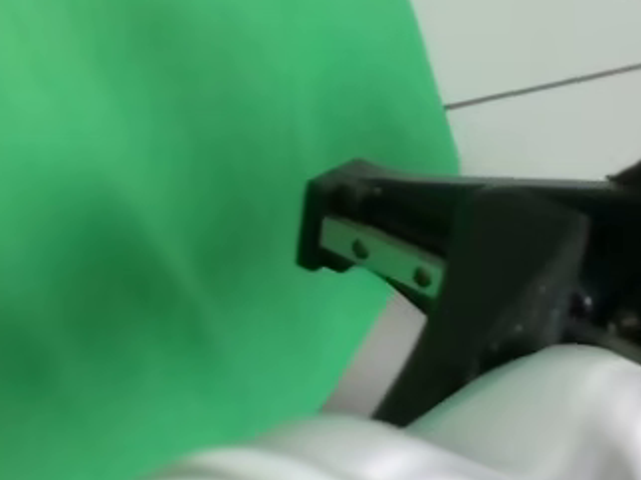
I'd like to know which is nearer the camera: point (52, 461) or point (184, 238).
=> point (52, 461)
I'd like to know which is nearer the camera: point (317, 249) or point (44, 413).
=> point (317, 249)
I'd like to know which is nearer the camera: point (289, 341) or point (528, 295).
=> point (528, 295)
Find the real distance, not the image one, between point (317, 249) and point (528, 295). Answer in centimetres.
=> 8.2 centimeters
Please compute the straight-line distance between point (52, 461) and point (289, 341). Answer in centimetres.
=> 15.9 centimeters
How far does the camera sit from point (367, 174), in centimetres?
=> 26.9 centimeters
